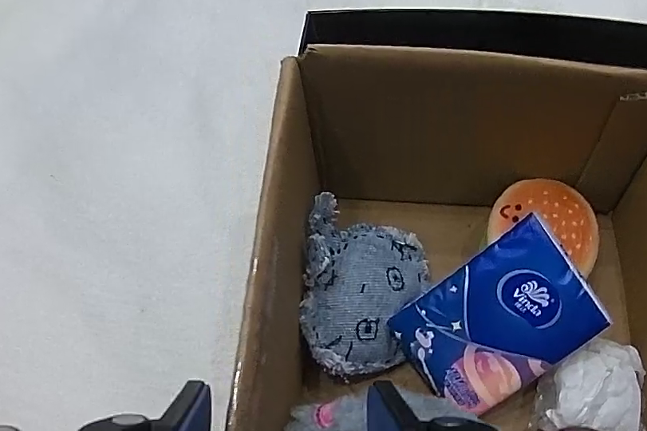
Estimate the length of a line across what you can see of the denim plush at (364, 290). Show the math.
Actual size ≈ 6.4 cm
Opposite edges: (357, 379), (371, 223)
Apparent size = √((371 - 357)² + (379 - 223)²) = 157 px
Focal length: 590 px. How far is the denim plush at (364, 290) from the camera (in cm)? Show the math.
Depth = focal length · actual size / apparent size = 590 · 6.4 / 157 = 24.1 cm
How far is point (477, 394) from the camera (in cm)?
20.9
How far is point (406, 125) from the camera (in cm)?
22.5
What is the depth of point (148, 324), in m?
0.277
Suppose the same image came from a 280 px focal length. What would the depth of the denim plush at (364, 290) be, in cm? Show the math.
Depth = focal length · actual size / apparent size = 280 · 6.4 / 157 = 11.4 cm
